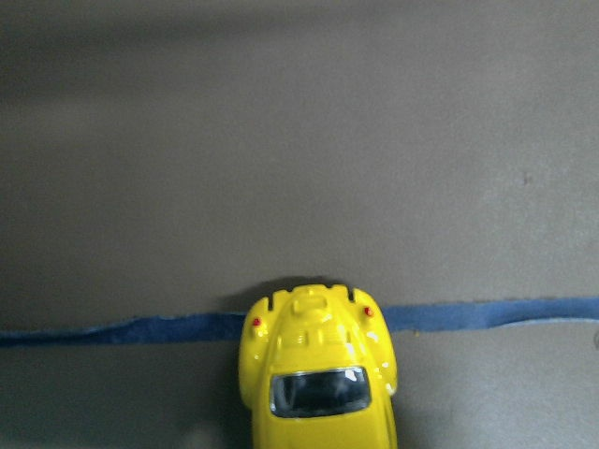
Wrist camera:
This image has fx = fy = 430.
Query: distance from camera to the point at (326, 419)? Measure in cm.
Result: I'd say 11.2 centimeters.
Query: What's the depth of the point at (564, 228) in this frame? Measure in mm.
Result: About 142 millimeters from the camera.
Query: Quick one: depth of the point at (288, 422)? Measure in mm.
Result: 113 millimeters, roughly.
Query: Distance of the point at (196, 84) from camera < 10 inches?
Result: yes
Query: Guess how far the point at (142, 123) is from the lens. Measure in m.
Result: Estimated at 0.135 meters.
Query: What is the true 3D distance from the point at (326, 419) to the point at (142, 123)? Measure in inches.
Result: Approximately 4.0 inches.
